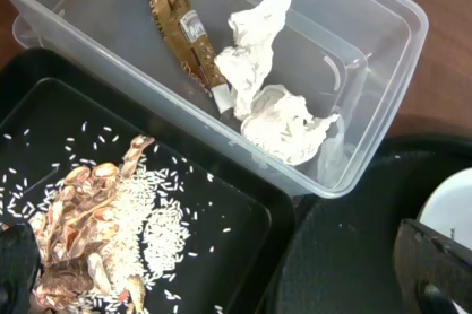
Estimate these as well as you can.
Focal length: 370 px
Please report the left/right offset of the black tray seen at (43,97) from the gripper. 15.9 centimeters left
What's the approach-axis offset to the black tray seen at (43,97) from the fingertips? approximately 23.3 centimeters
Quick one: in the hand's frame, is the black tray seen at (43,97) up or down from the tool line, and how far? 6.3 centimeters down
